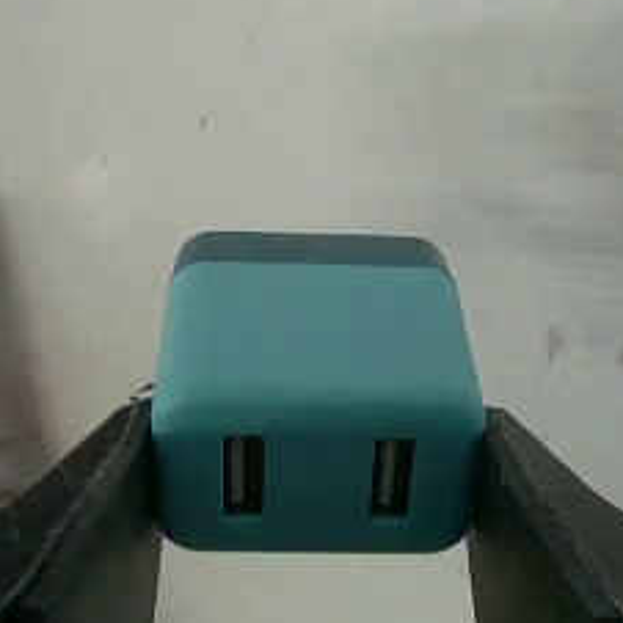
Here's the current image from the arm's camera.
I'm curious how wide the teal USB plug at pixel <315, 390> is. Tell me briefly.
Edge to edge, the teal USB plug at pixel <315, 390> spans 3.8 centimeters.
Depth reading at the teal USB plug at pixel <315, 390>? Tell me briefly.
The distance between the lens and the teal USB plug at pixel <315, 390> is 12.6 centimeters.
